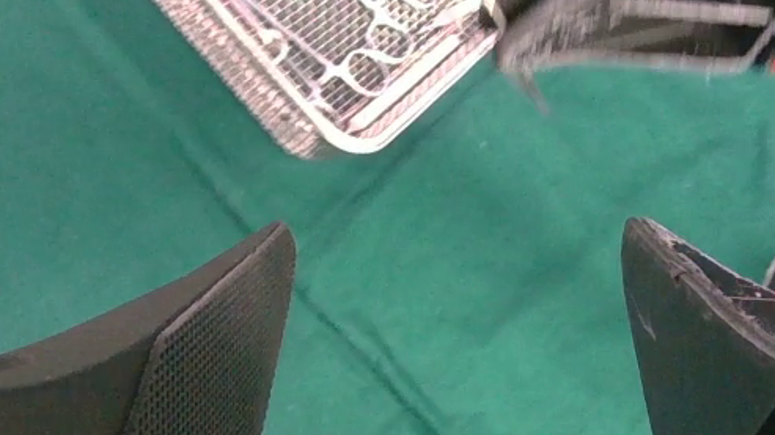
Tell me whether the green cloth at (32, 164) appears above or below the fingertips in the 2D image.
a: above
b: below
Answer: a: above
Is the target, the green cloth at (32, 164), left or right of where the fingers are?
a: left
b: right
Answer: a: left
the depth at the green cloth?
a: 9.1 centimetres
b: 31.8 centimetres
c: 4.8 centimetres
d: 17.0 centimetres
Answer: b: 31.8 centimetres
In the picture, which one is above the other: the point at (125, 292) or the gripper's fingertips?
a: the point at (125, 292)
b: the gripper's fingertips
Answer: b: the gripper's fingertips
